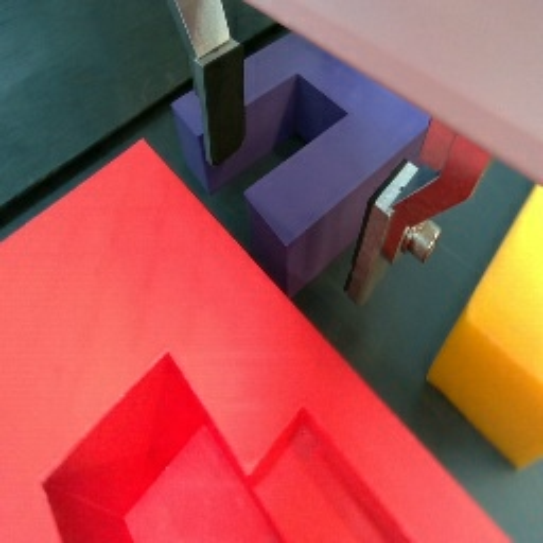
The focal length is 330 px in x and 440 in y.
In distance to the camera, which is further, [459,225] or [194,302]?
[459,225]

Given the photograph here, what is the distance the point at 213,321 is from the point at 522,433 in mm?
102

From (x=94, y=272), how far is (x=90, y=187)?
30mm

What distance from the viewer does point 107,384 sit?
8.2 cm

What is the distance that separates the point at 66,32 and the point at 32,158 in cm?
5.9

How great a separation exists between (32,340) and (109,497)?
4.0cm

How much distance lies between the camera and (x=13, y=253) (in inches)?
4.06

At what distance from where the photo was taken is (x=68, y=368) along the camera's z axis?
0.277 feet

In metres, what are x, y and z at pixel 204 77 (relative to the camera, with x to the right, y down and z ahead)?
(-0.024, -0.060, 0.133)

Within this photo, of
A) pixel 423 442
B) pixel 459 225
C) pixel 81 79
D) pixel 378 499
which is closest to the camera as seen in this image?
pixel 378 499

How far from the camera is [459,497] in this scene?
6.6 centimetres

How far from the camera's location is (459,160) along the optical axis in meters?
0.078

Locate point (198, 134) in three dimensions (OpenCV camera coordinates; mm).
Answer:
(-33, -52, 164)

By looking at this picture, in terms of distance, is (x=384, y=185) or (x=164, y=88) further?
(x=164, y=88)

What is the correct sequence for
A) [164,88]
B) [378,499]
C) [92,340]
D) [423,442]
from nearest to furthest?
[378,499] < [92,340] < [423,442] < [164,88]

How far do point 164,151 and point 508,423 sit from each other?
0.653 ft

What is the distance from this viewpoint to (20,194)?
0.619ft

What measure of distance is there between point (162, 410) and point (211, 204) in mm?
106

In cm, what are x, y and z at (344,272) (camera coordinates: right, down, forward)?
(3.8, -0.1, 15.8)

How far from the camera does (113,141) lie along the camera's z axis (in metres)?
0.218

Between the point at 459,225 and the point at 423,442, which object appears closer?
the point at 423,442

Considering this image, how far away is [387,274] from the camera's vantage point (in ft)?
0.512

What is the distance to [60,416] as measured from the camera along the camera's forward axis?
79 millimetres
